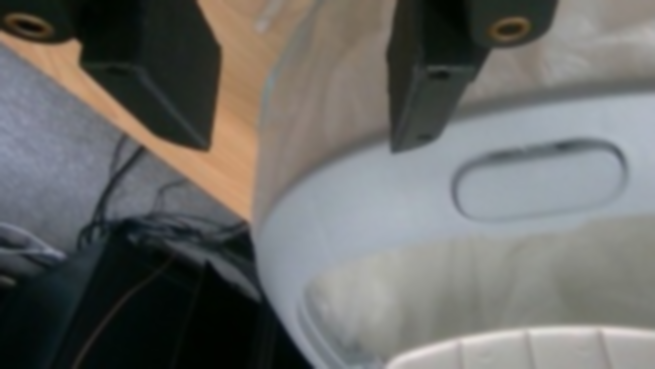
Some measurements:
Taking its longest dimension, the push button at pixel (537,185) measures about forty-two millimetres.
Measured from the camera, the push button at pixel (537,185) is one hundred twenty-two millimetres away.
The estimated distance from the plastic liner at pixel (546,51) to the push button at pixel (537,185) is thirty-four millimetres.
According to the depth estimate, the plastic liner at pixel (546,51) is one hundred twenty-five millimetres from the camera.
